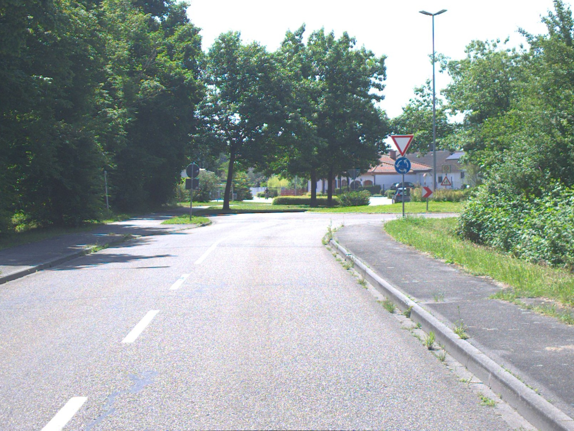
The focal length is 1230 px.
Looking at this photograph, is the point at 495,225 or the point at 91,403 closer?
the point at 91,403

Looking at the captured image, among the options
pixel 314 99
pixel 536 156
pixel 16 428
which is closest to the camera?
pixel 16 428

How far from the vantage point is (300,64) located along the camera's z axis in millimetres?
72482

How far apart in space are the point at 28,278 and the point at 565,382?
13659 mm

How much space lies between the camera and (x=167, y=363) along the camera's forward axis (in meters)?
10.4

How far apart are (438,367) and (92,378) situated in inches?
116

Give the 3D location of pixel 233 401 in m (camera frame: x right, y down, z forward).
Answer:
(-0.37, 1.30, 8.63)

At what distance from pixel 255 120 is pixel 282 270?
4768cm

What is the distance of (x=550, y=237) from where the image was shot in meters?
28.9

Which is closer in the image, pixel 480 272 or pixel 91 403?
pixel 91 403

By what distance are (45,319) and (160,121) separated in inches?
2028

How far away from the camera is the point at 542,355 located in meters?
10.2

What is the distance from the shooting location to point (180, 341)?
12.1m

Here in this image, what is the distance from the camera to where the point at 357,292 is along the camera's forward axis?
17.5 metres

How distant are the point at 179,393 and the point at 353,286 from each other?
9622 millimetres

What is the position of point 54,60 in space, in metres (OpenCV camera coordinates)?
(-6.65, -4.41, 35.14)

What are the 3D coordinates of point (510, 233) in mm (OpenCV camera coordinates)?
(6179, 492, 34057)

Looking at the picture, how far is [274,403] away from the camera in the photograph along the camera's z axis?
8566 mm

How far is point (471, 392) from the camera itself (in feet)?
30.1

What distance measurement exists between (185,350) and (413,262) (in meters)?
11.0

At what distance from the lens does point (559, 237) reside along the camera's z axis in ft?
95.6

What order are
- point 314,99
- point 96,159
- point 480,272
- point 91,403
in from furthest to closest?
point 314,99 > point 96,159 > point 480,272 > point 91,403

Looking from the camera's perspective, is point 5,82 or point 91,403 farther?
point 5,82
